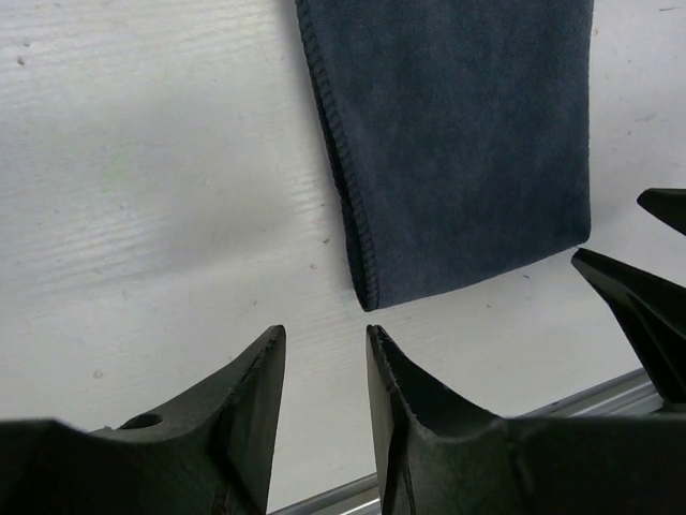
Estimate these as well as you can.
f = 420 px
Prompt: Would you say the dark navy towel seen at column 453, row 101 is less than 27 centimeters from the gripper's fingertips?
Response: Yes

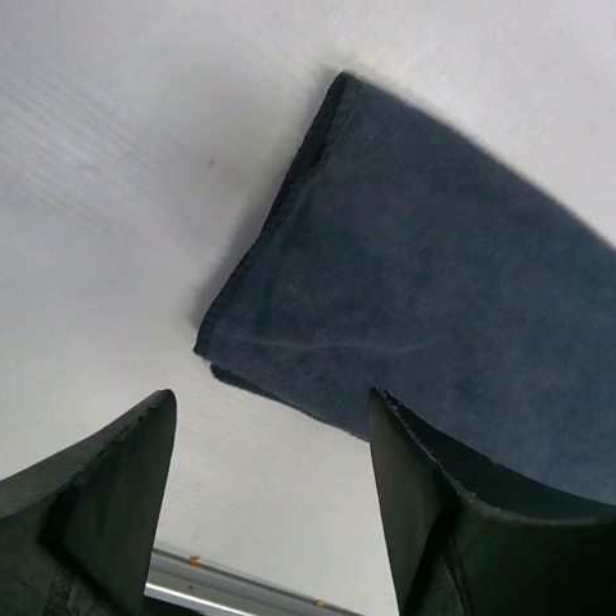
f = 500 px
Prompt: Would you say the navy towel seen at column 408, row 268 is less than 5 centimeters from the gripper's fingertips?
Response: No

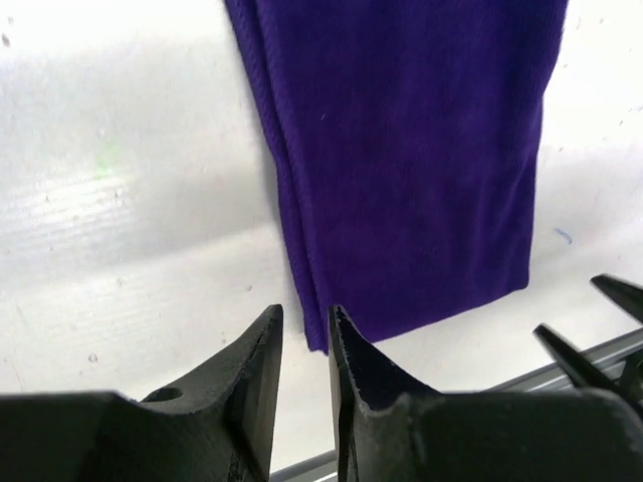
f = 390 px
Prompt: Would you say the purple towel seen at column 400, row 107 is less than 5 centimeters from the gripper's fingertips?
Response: No

